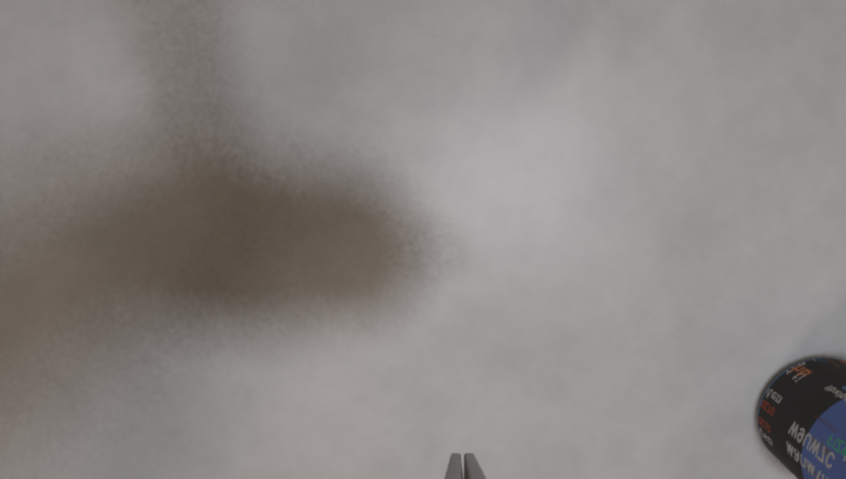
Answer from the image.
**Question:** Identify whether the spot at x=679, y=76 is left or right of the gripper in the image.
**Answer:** Right.

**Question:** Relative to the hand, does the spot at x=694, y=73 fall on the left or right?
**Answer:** Right.

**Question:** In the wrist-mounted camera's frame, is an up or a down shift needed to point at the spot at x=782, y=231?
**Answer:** Up.

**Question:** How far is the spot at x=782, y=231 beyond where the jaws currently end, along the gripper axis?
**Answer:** ~19.4 cm.

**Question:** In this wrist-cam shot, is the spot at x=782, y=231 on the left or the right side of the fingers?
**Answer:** Right.

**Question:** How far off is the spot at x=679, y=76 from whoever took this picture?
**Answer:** ~34.6 cm.

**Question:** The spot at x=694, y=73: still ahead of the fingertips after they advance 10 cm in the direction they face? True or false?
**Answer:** True.

